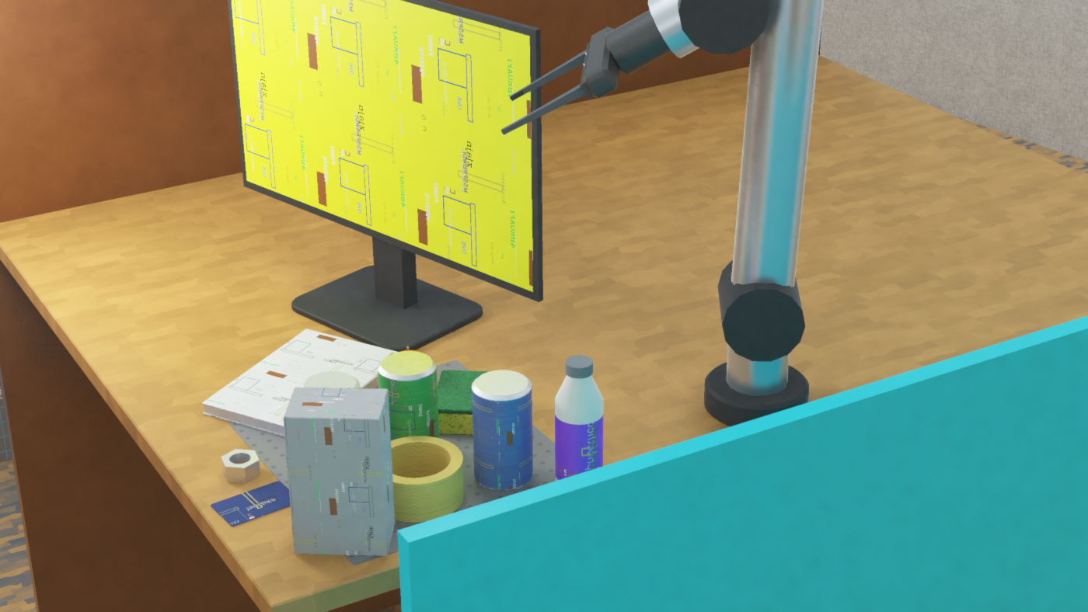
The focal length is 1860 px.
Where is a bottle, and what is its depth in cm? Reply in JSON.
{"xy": [578, 420], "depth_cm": 200.5}
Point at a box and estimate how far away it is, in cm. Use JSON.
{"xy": [340, 471], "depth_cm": 190.6}
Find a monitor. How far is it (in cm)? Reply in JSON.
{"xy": [396, 150], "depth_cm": 233.5}
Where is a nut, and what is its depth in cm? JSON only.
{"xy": [240, 466], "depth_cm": 207.8}
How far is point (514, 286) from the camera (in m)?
2.272
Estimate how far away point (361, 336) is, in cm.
238.4
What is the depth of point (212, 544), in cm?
201.9
